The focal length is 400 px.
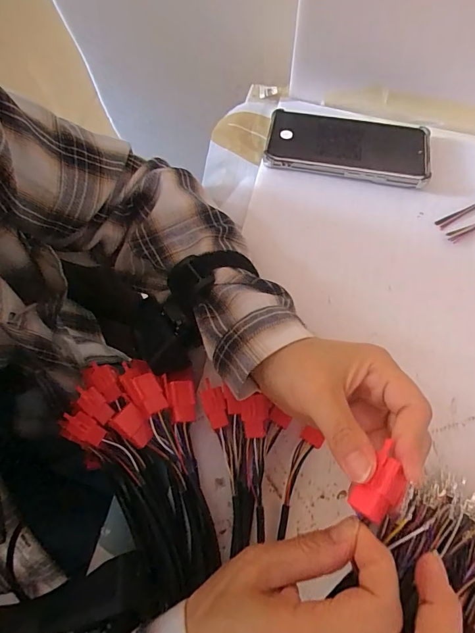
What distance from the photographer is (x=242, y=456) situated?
293mm

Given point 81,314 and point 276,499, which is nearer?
point 276,499

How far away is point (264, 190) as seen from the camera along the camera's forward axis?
40.0 cm

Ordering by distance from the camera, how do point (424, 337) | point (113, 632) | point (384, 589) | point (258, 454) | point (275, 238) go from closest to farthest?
1. point (384, 589)
2. point (113, 632)
3. point (258, 454)
4. point (424, 337)
5. point (275, 238)

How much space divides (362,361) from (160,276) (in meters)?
0.170

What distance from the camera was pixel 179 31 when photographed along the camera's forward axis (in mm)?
556

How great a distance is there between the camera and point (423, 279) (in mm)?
357

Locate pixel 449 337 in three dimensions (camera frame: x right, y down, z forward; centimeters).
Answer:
(18.1, 1.8, 34.1)

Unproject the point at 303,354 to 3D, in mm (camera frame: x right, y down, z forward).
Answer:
(40, 23, 243)

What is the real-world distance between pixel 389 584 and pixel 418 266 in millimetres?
270

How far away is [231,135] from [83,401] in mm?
310

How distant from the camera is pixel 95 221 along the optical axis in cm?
33.3

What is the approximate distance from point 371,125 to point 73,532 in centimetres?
56.1

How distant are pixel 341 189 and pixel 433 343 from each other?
0.174 metres

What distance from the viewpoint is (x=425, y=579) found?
175 millimetres

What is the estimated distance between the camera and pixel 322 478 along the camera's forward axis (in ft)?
0.981

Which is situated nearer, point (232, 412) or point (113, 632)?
point (113, 632)

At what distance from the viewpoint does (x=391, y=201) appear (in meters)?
0.391

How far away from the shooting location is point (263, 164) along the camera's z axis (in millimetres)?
407

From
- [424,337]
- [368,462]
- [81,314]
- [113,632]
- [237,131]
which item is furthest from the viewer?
[81,314]

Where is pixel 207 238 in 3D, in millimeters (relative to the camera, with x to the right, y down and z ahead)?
(-23, -61, 313)

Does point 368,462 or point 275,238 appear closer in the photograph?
point 368,462

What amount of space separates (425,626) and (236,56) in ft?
2.180
